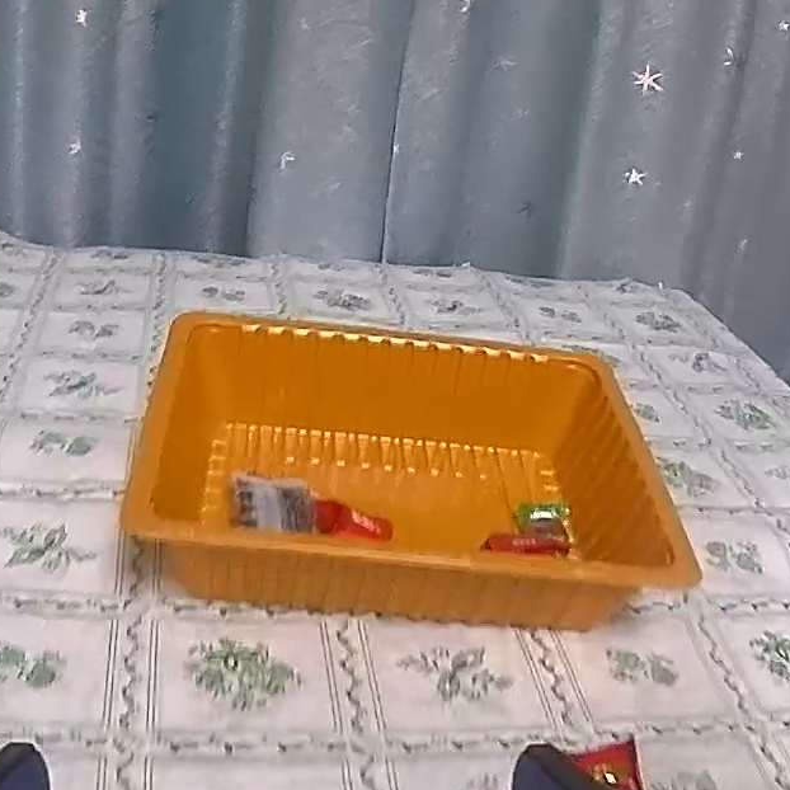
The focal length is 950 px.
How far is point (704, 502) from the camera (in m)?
0.583
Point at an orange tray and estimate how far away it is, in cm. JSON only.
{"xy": [423, 433], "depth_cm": 59.4}
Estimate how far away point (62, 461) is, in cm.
54.8
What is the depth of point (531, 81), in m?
0.845
